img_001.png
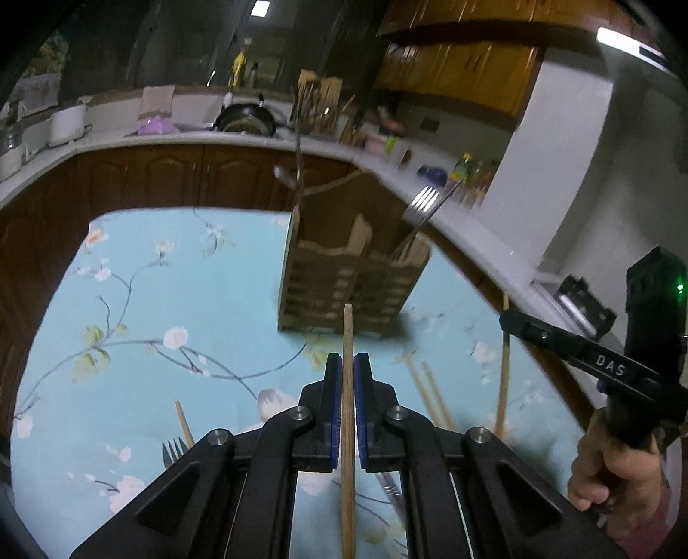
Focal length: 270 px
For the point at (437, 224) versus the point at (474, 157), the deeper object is the point at (474, 157).
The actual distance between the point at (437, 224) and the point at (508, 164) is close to 454 mm.
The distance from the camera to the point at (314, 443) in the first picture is 70 mm.
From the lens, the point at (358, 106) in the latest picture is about 1707 mm away.
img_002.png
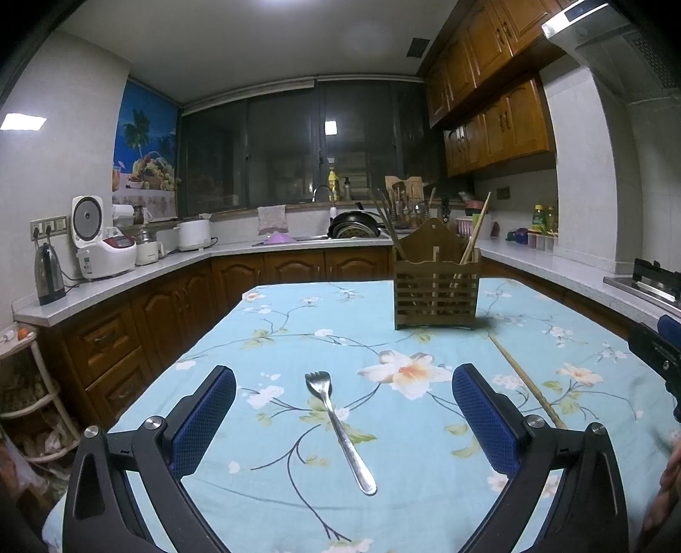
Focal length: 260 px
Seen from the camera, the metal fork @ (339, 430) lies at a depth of 241 mm.
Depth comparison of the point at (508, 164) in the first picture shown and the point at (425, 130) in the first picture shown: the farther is the point at (425, 130) in the first picture shown.
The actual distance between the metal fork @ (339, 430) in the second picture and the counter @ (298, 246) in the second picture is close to 1388 mm.
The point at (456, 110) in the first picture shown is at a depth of 1270 mm.
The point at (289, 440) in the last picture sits 231 mm from the camera.
